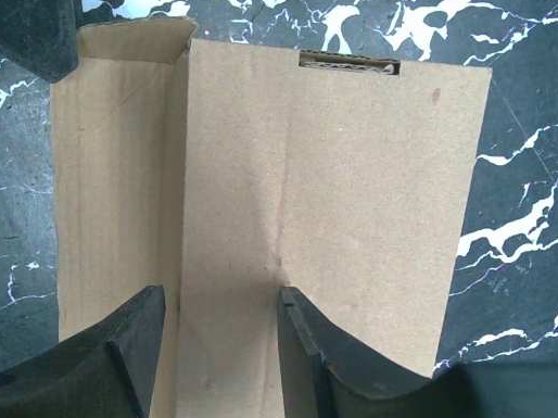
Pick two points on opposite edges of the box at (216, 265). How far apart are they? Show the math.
True size: about 14.5 cm
Opposite edges: (58, 240), (445, 303)
Size in pixels = sqrt((445 - 58)^2 + (303 - 240)^2) = 392 px
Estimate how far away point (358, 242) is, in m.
0.148
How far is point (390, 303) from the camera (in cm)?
15.4
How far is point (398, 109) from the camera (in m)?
0.138
